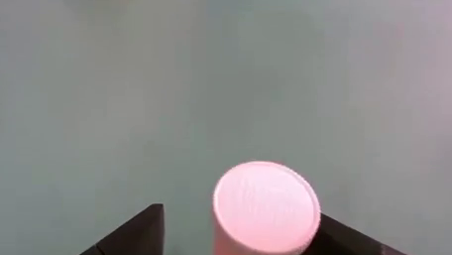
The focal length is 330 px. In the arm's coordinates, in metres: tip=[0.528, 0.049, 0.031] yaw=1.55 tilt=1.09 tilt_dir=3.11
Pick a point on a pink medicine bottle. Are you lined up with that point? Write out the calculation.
Pink medicine bottle: pixel (266, 237)
Where the gripper would land, going straight down: (235, 224)
Gap right in the picture ~ 0.001 m
Gap up in the picture ~ -0.024 m
Picture right, in the arm's axes = (cos(yaw), sin(yaw)) = (cos(1.55), sin(1.55)) = (0.021, 1.000)
Picture up, in the arm's axes = (-sin(yaw), cos(yaw)) = (-1.000, 0.021)
Move = gap right * picture right + gap up * picture up = 0.001 * (0.021, 1.000) + (-0.024) * (-1.000, 0.021) = (0.024, 0.000) m
New position = tip + move = (0.528, 0.049) + (0.024, 0.000) = (0.552, 0.049) m
Distance to move = sqrt(0.024**2 + 0.000**2) = 0.024 m
Lined up (within 0.02 m)? 0.024 >= 0.02, so no
